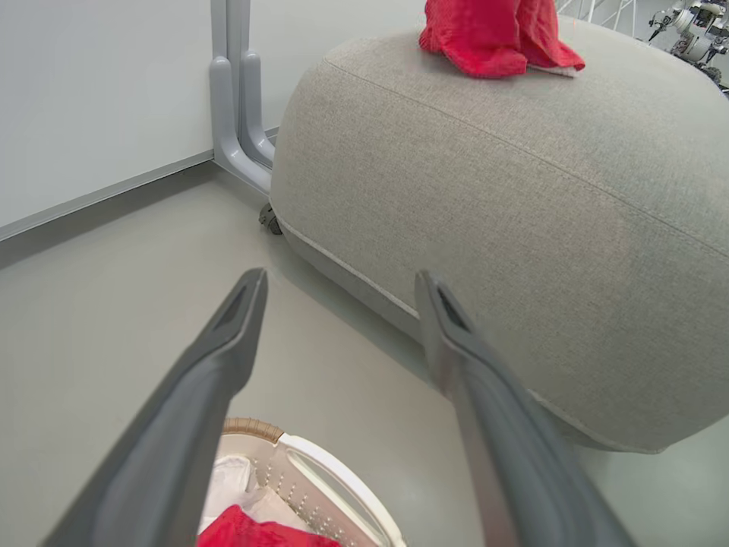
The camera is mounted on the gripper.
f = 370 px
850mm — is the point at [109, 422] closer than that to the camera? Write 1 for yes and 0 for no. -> 1
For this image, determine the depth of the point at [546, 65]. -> About 378mm.
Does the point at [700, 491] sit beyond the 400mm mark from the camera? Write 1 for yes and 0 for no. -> 1
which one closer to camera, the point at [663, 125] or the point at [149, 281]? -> The point at [663, 125].
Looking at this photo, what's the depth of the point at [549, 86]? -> About 384mm.
